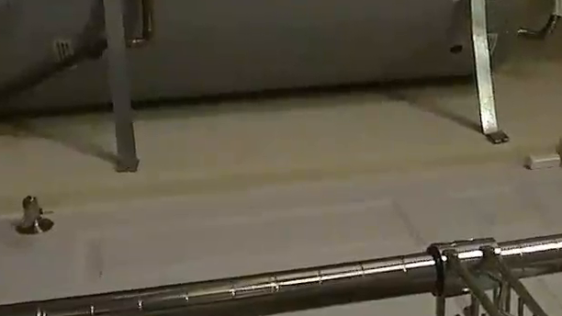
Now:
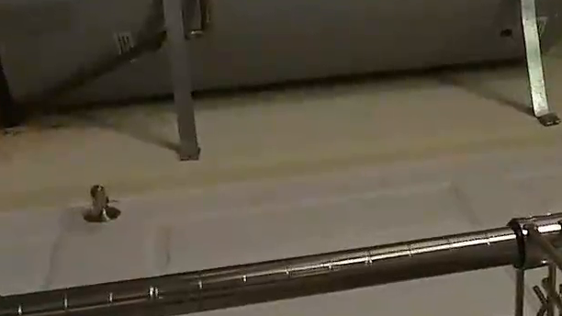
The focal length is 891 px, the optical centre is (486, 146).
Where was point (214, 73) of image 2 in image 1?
[157, 83]
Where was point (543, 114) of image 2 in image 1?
[491, 132]
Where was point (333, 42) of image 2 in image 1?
[280, 54]
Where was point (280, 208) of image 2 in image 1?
[219, 223]
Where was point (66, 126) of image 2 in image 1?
[2, 134]
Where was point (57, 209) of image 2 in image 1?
out of view
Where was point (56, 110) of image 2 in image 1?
out of view
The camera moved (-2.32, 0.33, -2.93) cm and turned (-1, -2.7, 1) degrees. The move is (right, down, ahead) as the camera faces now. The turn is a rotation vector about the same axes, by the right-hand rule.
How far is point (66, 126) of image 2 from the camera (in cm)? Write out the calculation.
Same point in image 1: (2, 134)
Lens distortion: too large to triangulate
Estimated depth ~ 207.9 cm
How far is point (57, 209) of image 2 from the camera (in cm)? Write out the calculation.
Same point in image 1: out of view, so can't triangulate
Estimated depth ~ 175.2 cm
